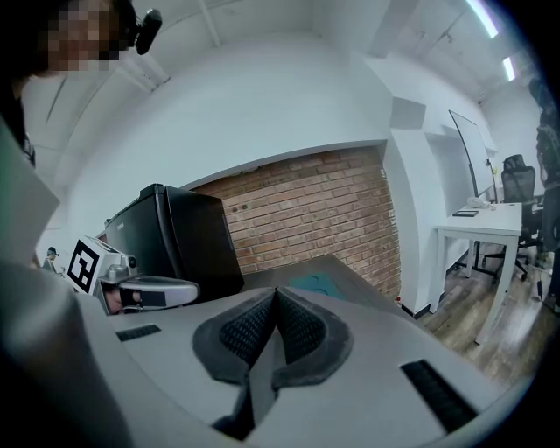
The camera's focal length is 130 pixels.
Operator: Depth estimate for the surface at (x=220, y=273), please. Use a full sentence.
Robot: Looking through the camera, the surface at (x=220, y=273) is about 46.9 centimeters away.
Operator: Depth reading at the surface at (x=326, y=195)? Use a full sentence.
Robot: Measured from the camera, the surface at (x=326, y=195) is 83.3 centimeters away.
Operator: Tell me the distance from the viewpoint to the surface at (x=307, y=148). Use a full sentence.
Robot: The camera sees the surface at (x=307, y=148) at a depth of 70.2 centimeters.
